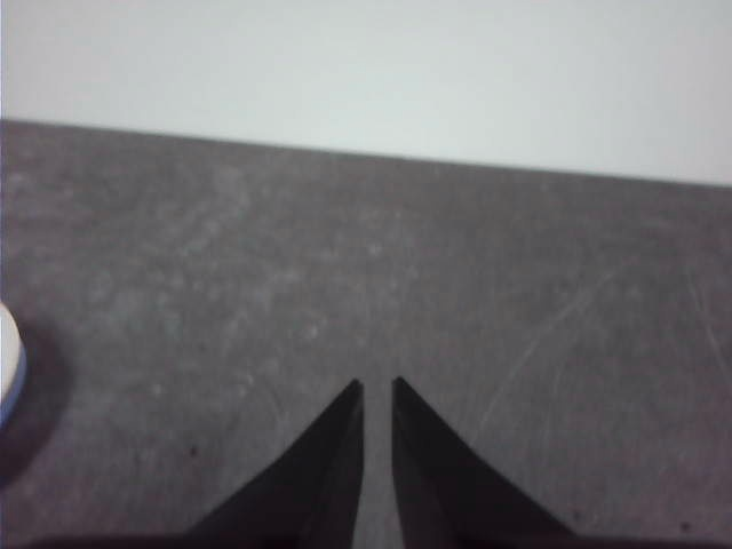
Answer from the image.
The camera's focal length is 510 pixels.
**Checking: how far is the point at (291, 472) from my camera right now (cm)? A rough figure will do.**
8 cm

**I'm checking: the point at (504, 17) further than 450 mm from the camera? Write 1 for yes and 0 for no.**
1

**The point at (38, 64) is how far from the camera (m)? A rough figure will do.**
0.71 m

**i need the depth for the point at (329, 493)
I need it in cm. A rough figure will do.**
8 cm

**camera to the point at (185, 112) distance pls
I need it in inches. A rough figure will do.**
28 in

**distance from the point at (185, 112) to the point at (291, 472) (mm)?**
731 mm

